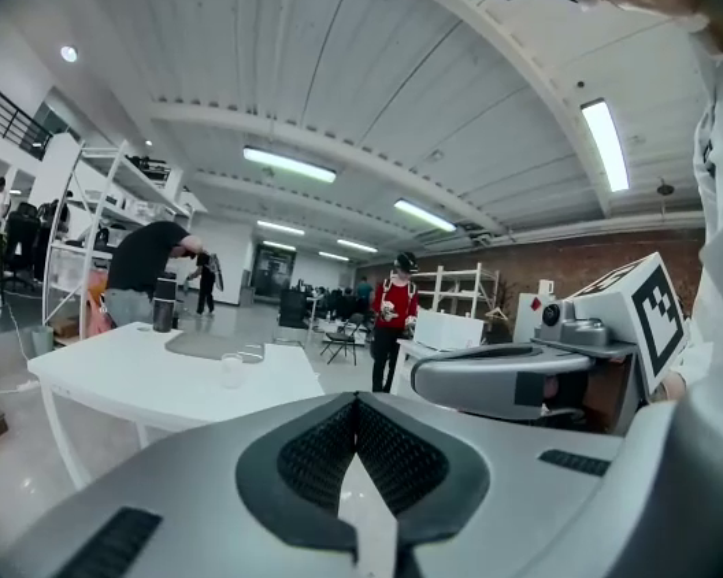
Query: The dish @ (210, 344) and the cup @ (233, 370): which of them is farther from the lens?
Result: the dish
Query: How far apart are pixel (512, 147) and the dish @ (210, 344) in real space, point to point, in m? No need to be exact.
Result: approx. 3.09 m
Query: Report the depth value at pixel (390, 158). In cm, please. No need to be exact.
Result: approx. 250 cm
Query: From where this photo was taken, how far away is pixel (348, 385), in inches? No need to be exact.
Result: approx. 96 in
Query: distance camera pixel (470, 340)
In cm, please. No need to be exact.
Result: approx. 148 cm
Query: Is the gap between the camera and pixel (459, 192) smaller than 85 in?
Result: no
